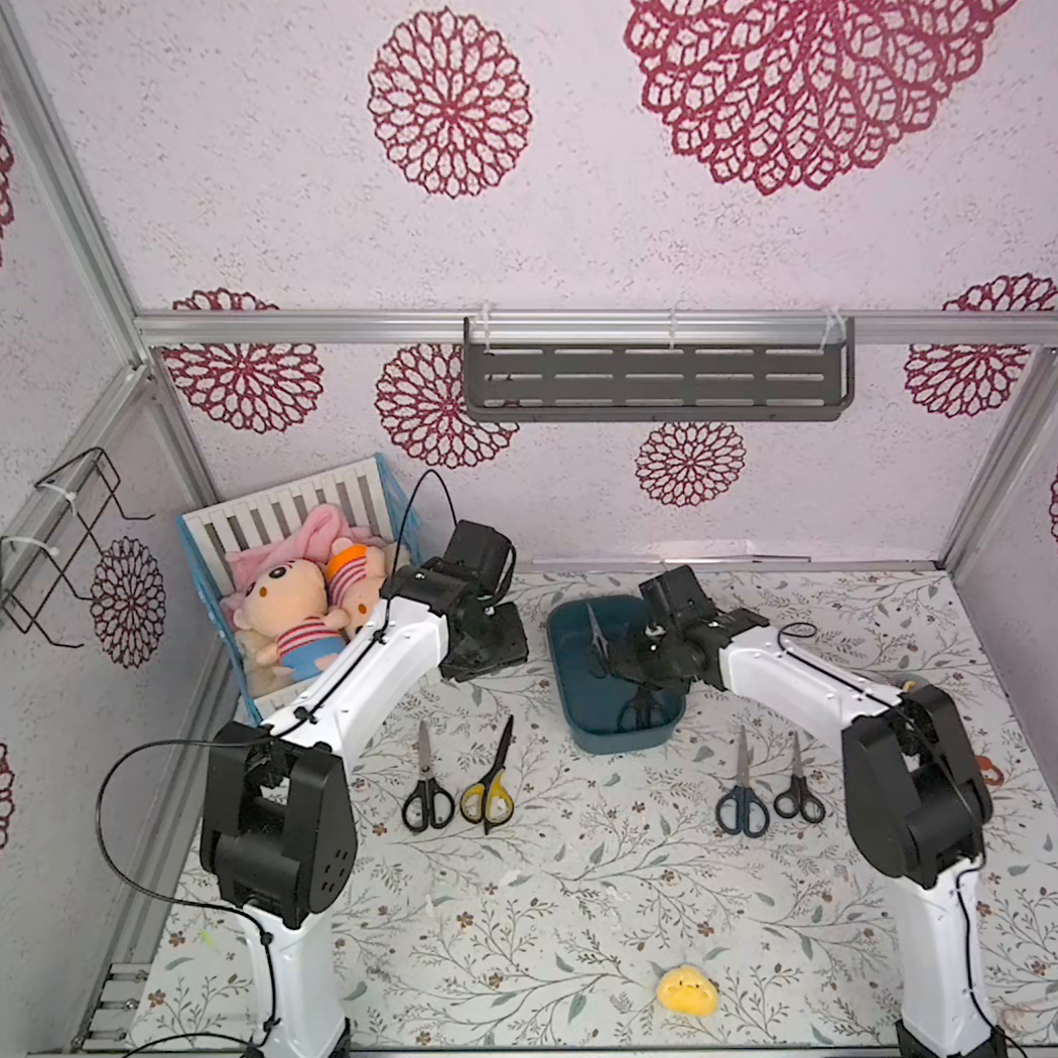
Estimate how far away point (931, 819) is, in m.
0.566
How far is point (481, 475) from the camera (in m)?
1.161
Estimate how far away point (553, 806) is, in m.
0.972
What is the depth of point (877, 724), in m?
0.568
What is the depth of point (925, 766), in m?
0.627
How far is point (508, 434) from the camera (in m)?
1.111
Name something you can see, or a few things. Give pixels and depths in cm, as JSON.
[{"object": "yellow black handled scissors", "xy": [489, 801], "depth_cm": 96.7}, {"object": "large black scissors", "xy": [429, 804], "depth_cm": 96.8}, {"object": "blue handled scissors", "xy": [740, 810], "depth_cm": 96.2}, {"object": "white blue slatted basket", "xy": [287, 572], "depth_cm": 99.5}, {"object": "orange hat plush doll", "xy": [356, 573], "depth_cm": 104.2}, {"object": "pink plush doll", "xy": [277, 591], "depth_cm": 98.5}]
